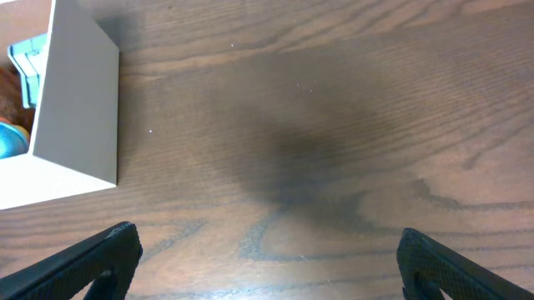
Question: From the wrist camera view, how far is the brown plush near (19, 115) from the fingertips?
Answer: 31.5 centimetres

